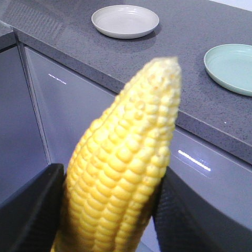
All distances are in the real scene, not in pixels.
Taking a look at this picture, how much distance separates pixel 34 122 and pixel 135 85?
3.458 feet

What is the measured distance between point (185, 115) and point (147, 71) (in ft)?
1.53

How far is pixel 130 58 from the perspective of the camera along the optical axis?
682 millimetres

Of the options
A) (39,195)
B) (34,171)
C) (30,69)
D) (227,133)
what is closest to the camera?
(39,195)

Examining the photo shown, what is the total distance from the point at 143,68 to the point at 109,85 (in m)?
0.56

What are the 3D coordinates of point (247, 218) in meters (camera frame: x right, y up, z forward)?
(0.275, -0.210, 0.620)

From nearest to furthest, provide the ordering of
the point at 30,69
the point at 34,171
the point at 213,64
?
the point at 213,64
the point at 30,69
the point at 34,171

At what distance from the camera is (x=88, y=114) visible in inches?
31.95

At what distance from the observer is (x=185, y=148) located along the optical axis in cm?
62.4

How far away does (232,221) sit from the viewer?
3.10 inches

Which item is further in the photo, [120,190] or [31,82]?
[31,82]

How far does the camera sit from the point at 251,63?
664mm

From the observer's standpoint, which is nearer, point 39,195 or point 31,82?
point 39,195

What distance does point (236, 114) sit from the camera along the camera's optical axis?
548 millimetres

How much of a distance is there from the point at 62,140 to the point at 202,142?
0.62 meters

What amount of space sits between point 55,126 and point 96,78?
417 mm

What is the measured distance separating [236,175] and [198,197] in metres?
0.53

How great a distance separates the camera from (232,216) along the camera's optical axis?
0.64 metres

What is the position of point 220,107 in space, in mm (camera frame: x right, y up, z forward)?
(199, 39, 562)

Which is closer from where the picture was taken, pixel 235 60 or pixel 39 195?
pixel 39 195

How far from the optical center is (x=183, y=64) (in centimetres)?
66.5

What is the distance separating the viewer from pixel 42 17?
0.85 m

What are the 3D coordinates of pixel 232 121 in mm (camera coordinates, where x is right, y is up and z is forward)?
(212, 9, 535)
